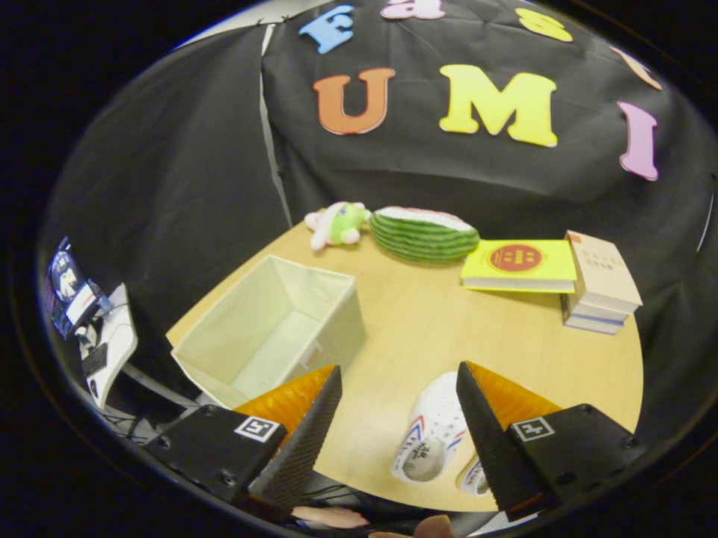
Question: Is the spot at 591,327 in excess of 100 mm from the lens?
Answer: Yes

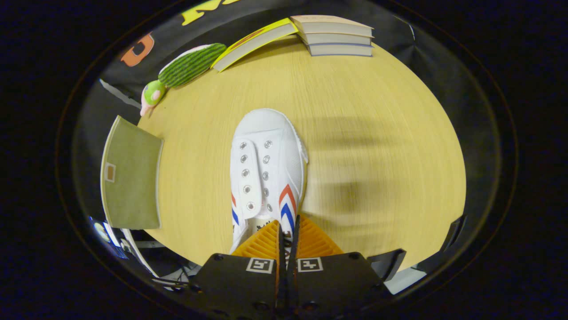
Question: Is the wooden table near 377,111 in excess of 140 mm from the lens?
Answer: Yes

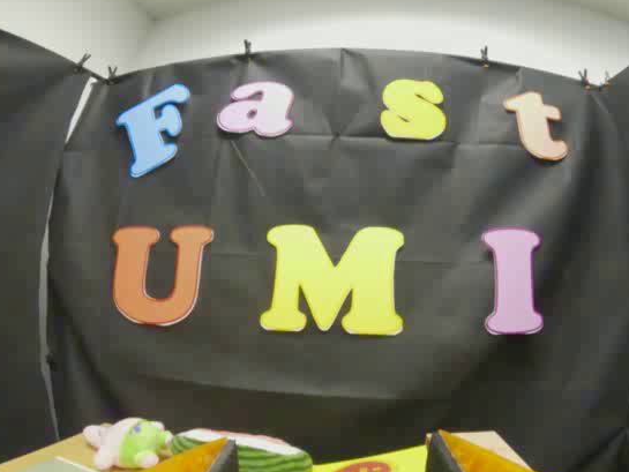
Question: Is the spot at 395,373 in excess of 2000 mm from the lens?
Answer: No

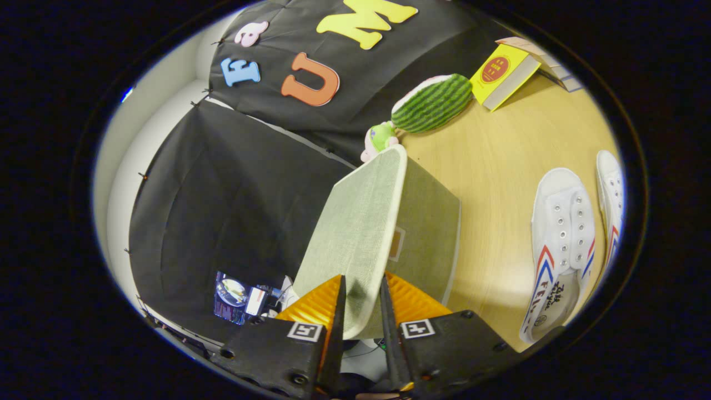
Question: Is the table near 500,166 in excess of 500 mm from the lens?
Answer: No

